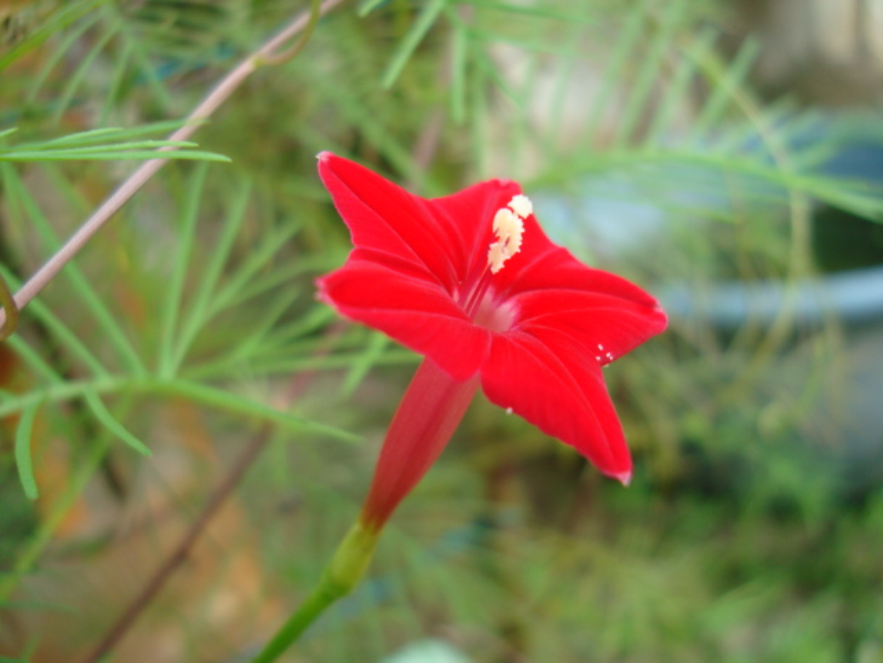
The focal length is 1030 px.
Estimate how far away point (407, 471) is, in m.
0.05
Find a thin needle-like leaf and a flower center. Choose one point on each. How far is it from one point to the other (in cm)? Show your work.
Thin needle-like leaf: pixel (180, 272), depth ≈ 6.9 cm
Flower center: pixel (498, 257), depth ≈ 5.5 cm
Difference across the image ≈ 2.0 cm
Depth difference = 6.9 - 5.5 = 1.4 cm
Distance = sqrt(difference across the image^2 + depth difference^2) = sqrt(2.0^2 + 1.4^2) = 2.4 cm
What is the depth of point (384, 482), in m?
0.05
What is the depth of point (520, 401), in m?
0.04
